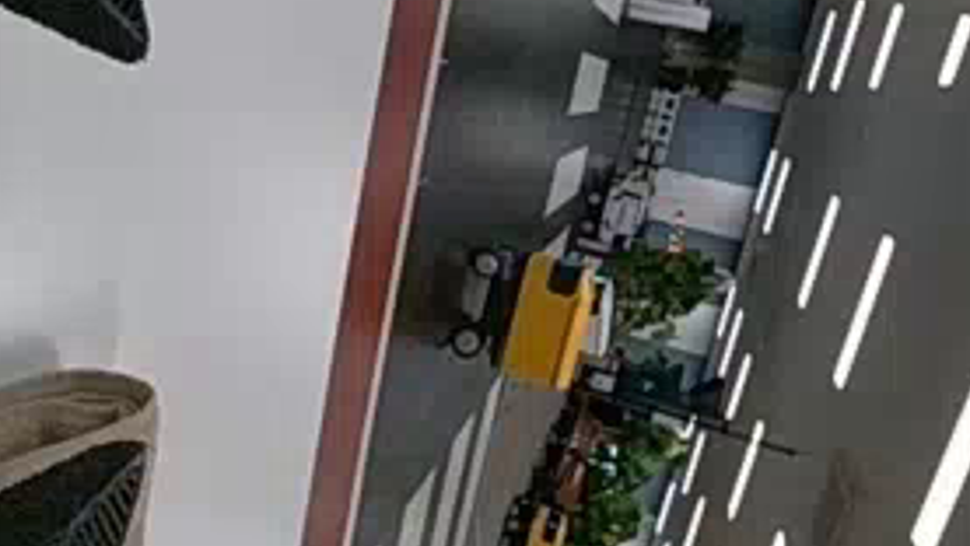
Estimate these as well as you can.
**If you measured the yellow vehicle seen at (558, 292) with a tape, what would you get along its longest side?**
2.3 feet

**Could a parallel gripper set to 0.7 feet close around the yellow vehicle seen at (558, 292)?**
no

